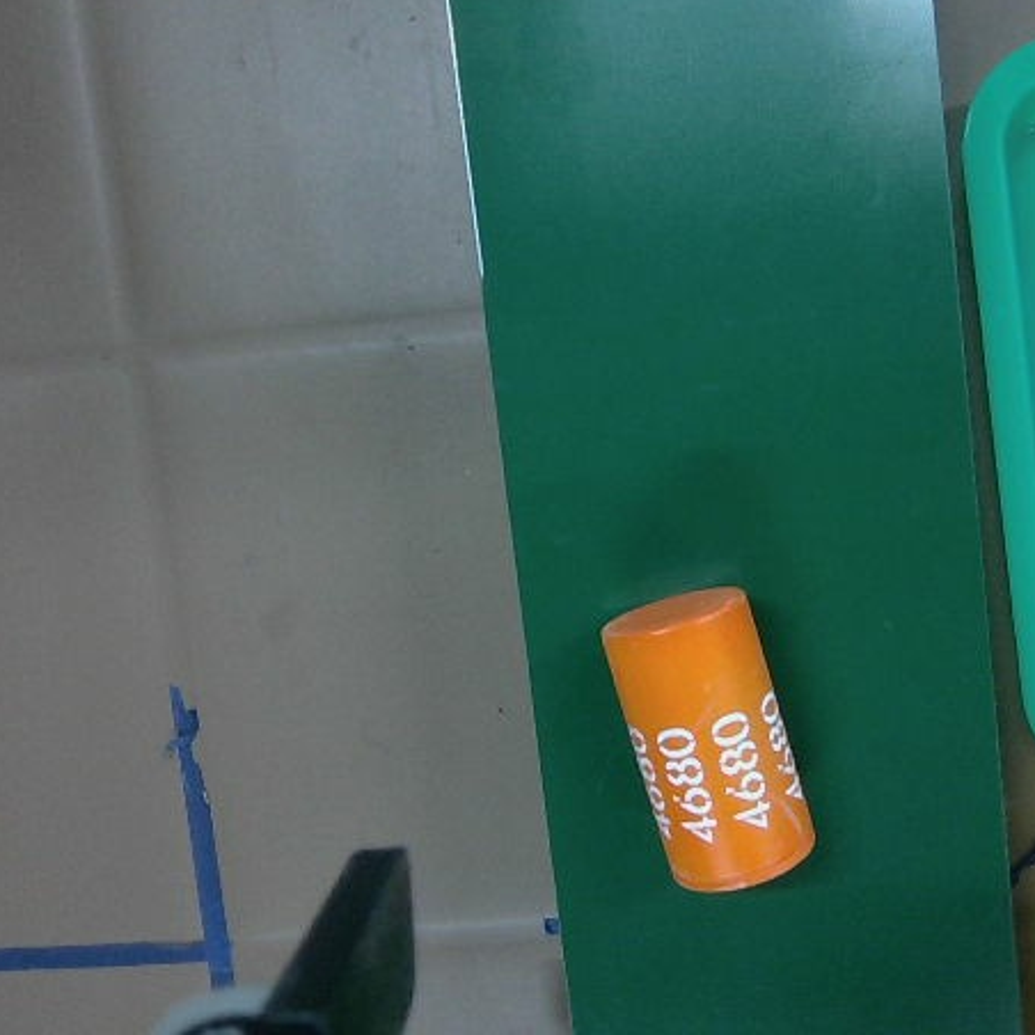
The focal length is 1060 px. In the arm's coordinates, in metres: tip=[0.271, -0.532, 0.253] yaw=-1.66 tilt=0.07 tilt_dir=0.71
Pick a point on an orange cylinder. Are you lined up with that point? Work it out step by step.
Orange cylinder: pixel (704, 720)
Going straight down, the gripper lands at: (720, 661)
Gap right in the image ~ -0.006 m
Gap up in the image ~ -0.017 m
Image right, in the arm's axes = (cos(yaw), sin(yaw)) = (cos(-1.66), sin(-1.66)) = (-0.089, -0.996)
Image up, in the arm's axes = (-sin(yaw), cos(yaw)) = (0.996, -0.089)
Move = gap right * image right + gap up * image up = -0.006 * (-0.089, -0.996) + (-0.017) * (0.996, -0.089) = (-0.016, 0.007) m
Goal = tip + move = (0.271, -0.532) + (-0.016, 0.007) = (0.255, -0.525) m
Distance to move = sqrt((-0.016)**2 + 0.007**2) = 0.017 m
Lined up (within 0.02 m)? 0.017 < 0.02, so yes
